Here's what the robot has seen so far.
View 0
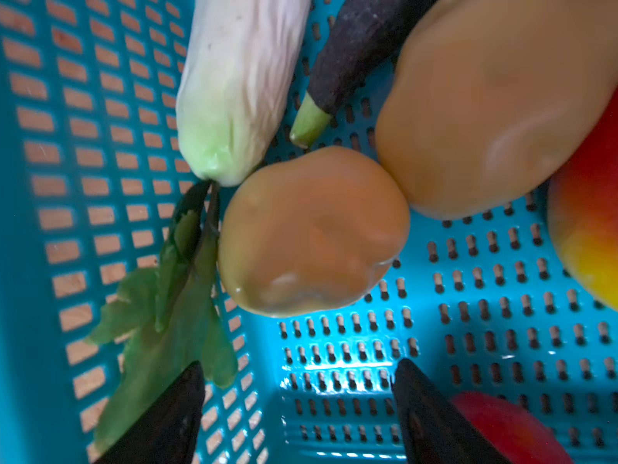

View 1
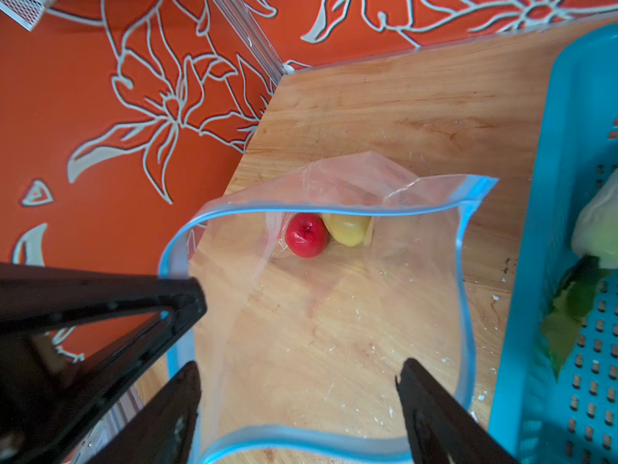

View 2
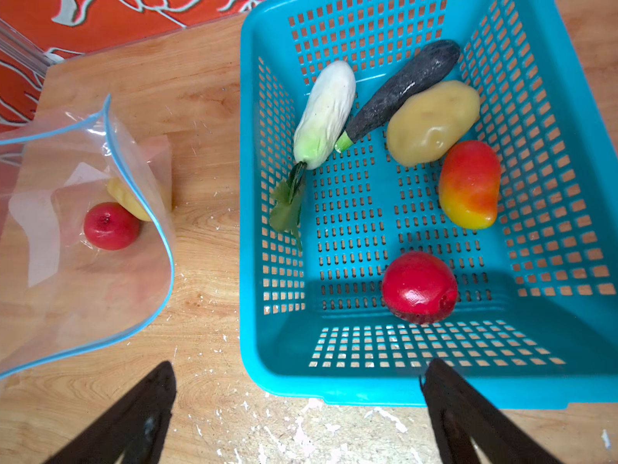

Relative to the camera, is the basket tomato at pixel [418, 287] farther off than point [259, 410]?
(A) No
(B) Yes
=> A
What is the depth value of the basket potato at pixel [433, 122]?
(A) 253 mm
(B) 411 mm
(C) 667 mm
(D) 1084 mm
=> A
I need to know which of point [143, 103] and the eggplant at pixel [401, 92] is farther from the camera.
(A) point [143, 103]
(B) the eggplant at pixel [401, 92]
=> A
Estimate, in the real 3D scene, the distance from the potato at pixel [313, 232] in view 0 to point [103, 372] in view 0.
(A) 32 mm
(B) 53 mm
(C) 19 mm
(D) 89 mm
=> D
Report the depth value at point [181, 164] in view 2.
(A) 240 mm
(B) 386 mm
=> B
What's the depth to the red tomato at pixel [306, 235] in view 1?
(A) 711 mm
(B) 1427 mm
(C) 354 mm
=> C
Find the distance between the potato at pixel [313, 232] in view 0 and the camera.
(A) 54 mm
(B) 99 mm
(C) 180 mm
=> B
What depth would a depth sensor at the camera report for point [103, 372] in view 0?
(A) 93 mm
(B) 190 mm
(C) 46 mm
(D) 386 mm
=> A
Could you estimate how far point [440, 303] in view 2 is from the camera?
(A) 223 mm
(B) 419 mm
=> A
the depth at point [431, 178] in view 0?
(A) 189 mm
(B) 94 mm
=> B
